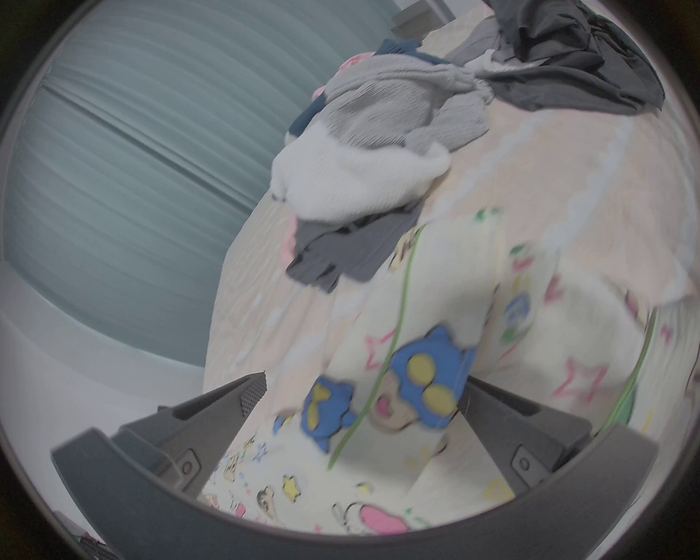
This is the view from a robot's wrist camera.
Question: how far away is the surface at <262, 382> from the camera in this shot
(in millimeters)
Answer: 84 millimeters or so.

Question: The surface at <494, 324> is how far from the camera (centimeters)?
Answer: Around 6.1 centimeters.

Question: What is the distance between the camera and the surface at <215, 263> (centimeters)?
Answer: 110.3 centimeters or so.

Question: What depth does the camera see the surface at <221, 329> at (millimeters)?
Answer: The surface at <221, 329> sits about 413 millimeters away.

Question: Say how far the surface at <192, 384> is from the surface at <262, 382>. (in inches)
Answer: 80.3 inches or so.

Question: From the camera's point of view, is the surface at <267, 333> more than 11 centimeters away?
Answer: Yes

